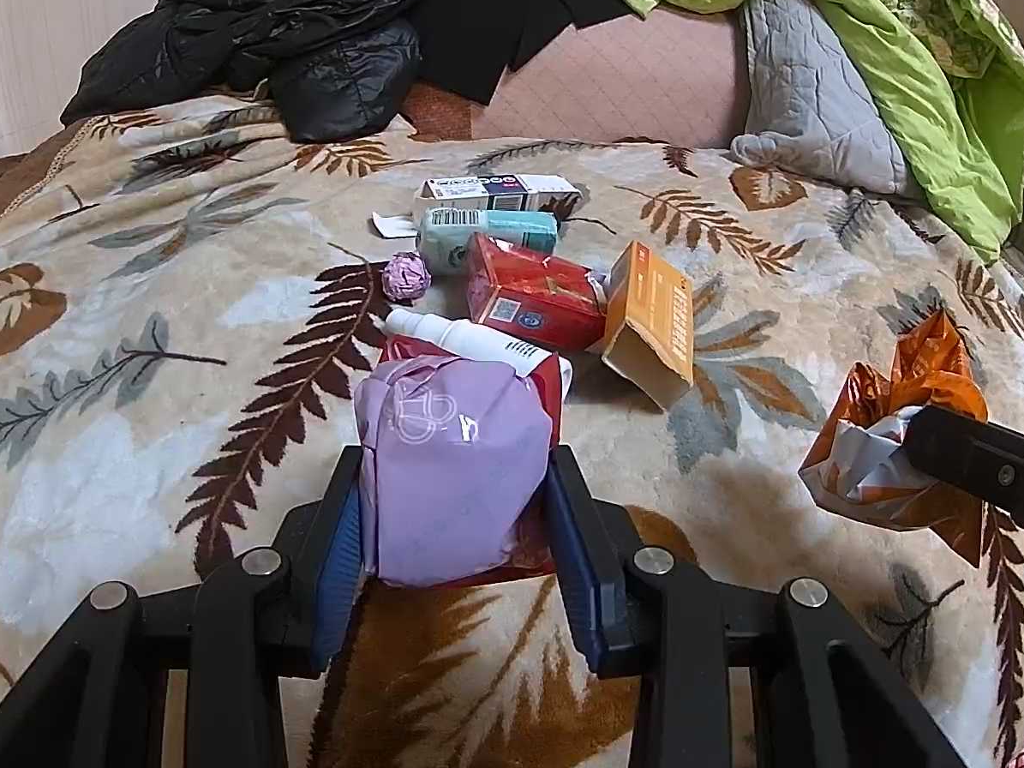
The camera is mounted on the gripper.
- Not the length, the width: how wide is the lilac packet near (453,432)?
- 1.5 inches wide.
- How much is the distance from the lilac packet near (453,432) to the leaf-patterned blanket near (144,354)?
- About 8.1 inches.
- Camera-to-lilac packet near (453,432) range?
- About 4.0 inches from the camera.
